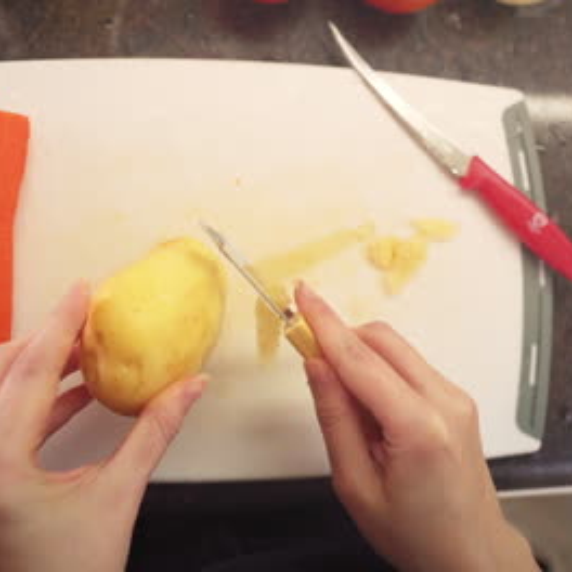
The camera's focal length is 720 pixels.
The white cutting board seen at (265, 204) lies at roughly 42cm from the camera.
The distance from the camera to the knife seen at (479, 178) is 42cm.
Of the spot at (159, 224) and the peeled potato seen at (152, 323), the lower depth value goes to the peeled potato seen at (152, 323).
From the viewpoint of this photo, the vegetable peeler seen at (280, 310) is 37cm away.
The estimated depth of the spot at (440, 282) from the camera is 42cm.
